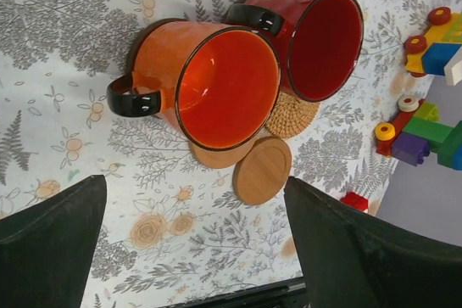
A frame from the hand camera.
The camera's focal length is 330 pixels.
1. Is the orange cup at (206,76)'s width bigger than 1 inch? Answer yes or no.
yes
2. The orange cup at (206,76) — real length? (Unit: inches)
approx. 4.8 inches
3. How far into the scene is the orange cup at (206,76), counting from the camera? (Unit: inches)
approx. 12.1 inches
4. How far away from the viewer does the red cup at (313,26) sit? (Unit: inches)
approx. 12.3 inches
